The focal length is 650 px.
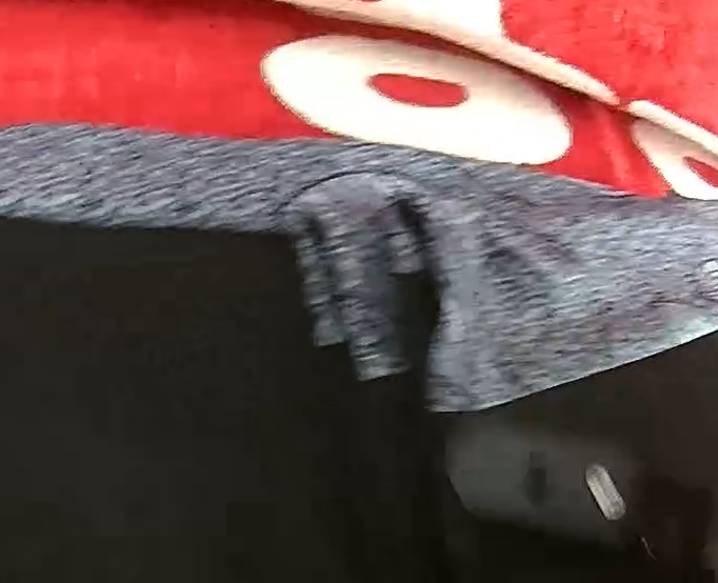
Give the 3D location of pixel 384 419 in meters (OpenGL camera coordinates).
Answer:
(0.007, -0.031, -0.160)

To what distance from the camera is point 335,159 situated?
7.36 inches

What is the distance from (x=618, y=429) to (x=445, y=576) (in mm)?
79

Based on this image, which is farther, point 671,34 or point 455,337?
point 671,34

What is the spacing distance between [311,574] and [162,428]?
0.155ft

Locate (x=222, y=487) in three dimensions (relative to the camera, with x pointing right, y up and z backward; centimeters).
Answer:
(-3.0, -4.3, -13.6)

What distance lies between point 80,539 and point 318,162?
0.391 ft

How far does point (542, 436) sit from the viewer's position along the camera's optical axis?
0.581ft

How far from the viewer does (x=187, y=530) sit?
129mm

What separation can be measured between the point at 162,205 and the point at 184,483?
0.233 ft

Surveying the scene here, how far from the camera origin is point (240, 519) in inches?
5.31

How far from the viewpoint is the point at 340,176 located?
0.185 meters

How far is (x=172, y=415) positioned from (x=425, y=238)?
90mm

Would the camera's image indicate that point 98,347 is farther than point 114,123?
No

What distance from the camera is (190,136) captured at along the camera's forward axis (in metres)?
0.174

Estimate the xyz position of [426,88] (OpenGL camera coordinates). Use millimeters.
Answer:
(28, 77, -238)

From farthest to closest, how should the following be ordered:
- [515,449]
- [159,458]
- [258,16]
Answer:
[258,16] → [515,449] → [159,458]

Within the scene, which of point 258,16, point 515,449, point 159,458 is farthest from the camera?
point 258,16

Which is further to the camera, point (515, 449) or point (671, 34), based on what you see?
point (671, 34)

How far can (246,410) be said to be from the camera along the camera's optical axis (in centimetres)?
14.6

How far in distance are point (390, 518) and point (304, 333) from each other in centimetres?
5.0

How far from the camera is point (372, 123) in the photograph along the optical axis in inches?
8.60

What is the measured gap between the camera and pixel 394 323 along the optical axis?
0.172 meters
